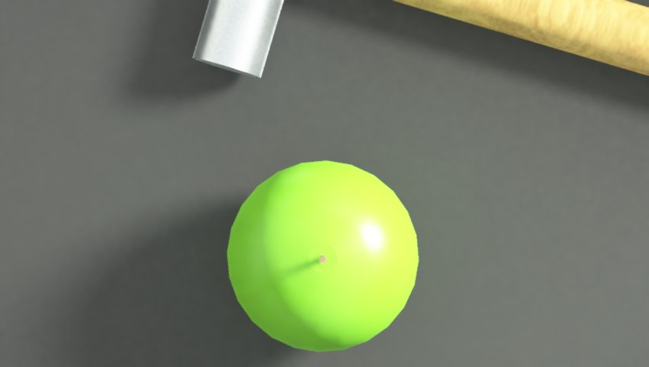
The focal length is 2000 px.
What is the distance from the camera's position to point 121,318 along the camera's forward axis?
772 mm

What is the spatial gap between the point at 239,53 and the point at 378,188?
2.95 inches

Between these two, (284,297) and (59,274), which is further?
(59,274)

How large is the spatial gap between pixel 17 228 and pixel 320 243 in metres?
0.134

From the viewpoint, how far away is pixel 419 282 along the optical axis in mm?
772

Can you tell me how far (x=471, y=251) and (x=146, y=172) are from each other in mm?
129

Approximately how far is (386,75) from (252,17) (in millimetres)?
61

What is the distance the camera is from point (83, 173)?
30.41 inches

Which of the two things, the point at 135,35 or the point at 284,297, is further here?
the point at 135,35

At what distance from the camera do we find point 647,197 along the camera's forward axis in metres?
0.773

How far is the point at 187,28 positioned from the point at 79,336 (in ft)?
0.414

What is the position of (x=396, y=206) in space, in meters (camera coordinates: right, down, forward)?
(0.026, 0.008, 0.727)

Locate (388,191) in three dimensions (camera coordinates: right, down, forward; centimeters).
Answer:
(2.3, 0.3, 73.1)

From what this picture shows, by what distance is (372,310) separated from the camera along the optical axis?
717 mm

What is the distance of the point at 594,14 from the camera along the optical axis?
0.748 m

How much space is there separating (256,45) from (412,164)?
0.256ft

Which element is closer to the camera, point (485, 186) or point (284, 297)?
point (284, 297)

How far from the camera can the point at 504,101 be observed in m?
0.773

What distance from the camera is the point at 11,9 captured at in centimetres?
77.3

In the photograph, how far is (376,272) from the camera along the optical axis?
712 millimetres

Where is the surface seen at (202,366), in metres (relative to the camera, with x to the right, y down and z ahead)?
(-0.047, 0.071, 0.772)
